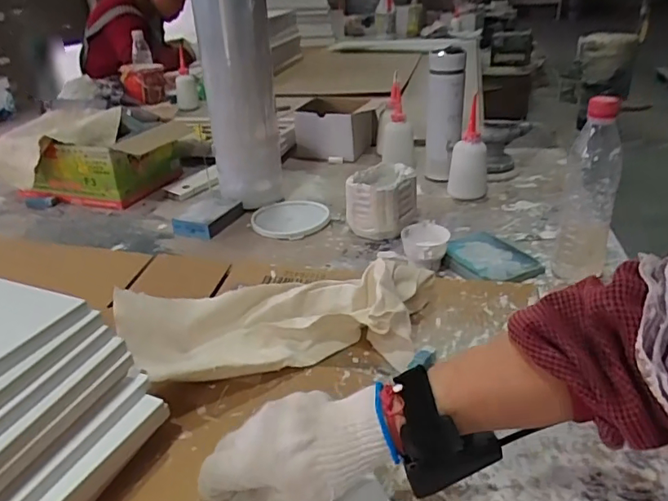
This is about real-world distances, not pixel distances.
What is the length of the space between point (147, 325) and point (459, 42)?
2.12 metres

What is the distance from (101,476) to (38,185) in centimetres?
67.8

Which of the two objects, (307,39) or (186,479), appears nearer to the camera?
(186,479)

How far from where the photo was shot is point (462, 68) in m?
0.88

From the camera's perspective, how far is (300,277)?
26.60 inches

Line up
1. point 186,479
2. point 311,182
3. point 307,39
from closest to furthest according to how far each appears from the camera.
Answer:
point 186,479, point 311,182, point 307,39

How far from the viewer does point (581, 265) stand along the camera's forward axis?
65.6 cm

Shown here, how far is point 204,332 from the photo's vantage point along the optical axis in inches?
22.30

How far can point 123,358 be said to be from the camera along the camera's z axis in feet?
1.41

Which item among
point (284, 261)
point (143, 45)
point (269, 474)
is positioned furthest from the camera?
point (143, 45)

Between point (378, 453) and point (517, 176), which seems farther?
point (517, 176)

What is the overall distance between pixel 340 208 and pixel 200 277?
0.29 m

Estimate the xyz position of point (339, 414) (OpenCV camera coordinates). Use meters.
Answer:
(0.004, 0.111, 0.359)

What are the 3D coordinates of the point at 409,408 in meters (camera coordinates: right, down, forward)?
(0.048, 0.102, 0.341)

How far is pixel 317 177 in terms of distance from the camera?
1.03 m

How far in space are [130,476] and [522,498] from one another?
307mm

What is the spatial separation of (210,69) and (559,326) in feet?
2.13

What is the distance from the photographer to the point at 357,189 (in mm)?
751

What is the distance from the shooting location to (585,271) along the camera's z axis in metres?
0.66

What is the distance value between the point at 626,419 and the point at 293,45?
178.4 cm

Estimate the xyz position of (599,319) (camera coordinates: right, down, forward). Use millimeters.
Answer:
(152, 39, 301)

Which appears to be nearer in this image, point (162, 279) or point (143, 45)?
point (162, 279)

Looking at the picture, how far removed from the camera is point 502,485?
0.41 m
